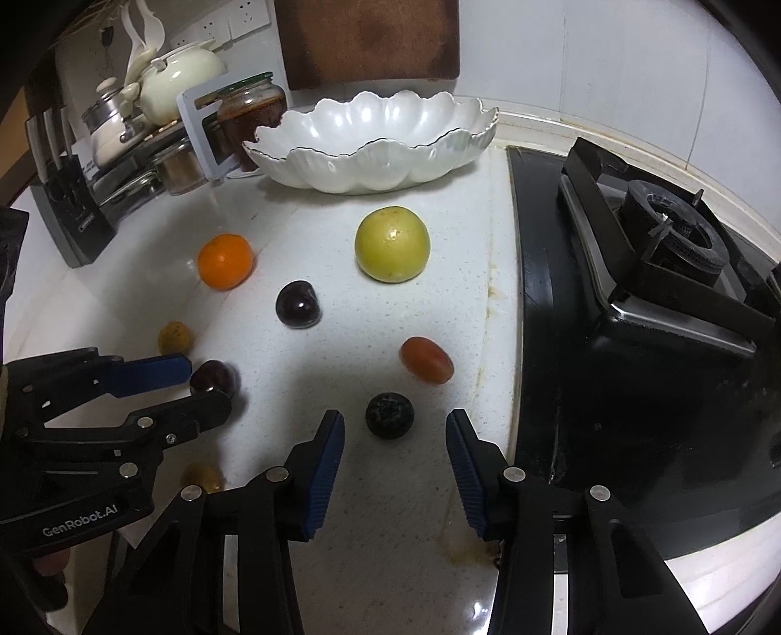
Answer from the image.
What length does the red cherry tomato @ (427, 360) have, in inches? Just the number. 1.2
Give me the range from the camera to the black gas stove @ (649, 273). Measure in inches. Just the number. 4.9
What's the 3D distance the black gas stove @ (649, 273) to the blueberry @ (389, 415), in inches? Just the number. 6.5
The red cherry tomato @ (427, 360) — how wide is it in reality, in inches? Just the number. 0.8
